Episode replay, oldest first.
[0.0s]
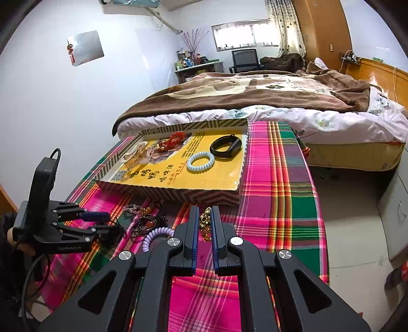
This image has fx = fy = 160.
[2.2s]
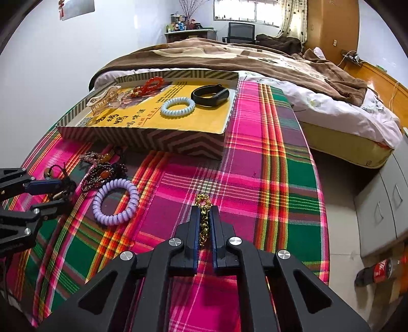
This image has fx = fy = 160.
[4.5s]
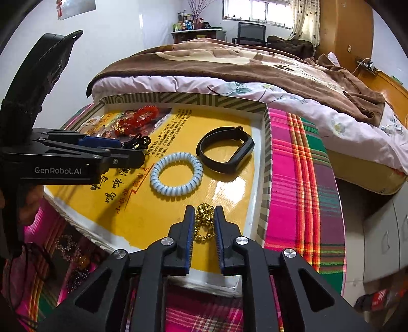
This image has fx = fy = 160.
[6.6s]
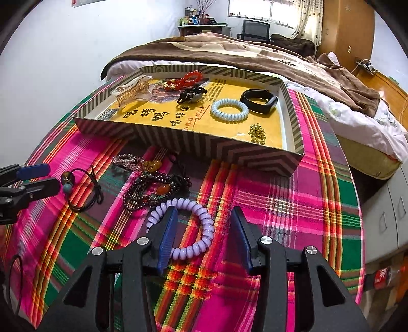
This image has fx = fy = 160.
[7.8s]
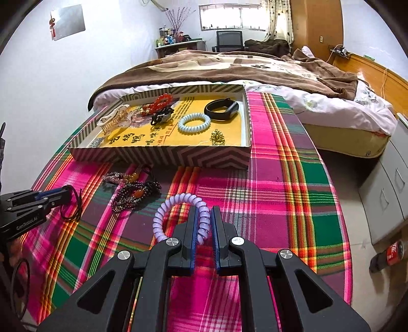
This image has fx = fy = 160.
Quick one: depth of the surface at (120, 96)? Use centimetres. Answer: 66.1 cm
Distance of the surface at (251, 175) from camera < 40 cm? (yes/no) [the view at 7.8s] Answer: yes
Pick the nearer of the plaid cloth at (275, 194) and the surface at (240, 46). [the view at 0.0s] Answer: the plaid cloth at (275, 194)
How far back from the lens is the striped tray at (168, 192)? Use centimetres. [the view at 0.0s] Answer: 23.0 cm
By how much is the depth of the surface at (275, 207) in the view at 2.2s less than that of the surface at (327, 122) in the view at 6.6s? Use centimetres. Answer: 9.2 cm
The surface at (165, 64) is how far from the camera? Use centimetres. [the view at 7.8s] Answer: 83.6 cm
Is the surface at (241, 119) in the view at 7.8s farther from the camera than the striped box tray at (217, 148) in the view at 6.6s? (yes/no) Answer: yes
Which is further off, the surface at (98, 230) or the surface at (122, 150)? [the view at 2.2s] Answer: the surface at (122, 150)
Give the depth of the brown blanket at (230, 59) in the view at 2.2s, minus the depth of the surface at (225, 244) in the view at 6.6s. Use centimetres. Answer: 56.8 cm
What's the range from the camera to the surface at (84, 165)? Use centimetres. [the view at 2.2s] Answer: 17.3 cm
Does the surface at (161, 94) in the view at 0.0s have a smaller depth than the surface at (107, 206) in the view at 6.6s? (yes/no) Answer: no
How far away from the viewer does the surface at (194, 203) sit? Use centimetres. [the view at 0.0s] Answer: 23.5 cm
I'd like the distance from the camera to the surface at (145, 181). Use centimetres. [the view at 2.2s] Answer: 15.3 cm
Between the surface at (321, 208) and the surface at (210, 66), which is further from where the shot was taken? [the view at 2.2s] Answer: the surface at (210, 66)
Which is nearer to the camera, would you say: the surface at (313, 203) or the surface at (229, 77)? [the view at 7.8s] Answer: the surface at (313, 203)
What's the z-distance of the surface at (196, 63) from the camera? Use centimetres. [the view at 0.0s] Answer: 232.0 cm
